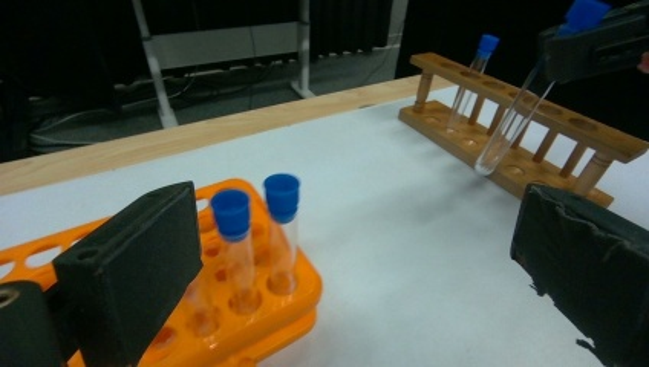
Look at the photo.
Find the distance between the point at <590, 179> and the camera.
Looking through the camera, the point at <590, 179> is about 28.6 centimetres away.
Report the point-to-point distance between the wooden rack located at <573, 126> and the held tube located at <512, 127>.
In the real scene, the wooden rack located at <573, 126> and the held tube located at <512, 127> are separated by 11.3 centimetres, point to point.
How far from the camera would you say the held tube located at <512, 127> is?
The distance between the camera and the held tube located at <512, 127> comes out to 21.2 centimetres.
